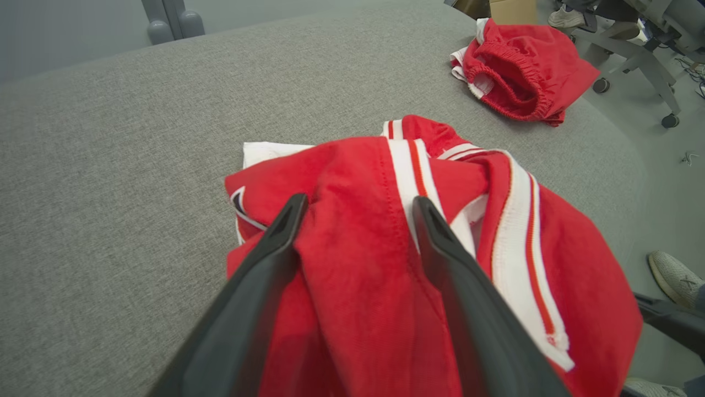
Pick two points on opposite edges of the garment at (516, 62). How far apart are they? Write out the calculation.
Actual span: about 12.3 cm
Endpoints: (477, 32), (570, 104)
Span in pixels = sqrt((570 - 477)^2 + (104 - 32)^2) = 118 px
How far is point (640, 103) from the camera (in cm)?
110.4
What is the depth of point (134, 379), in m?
0.114
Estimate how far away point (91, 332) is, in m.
0.118
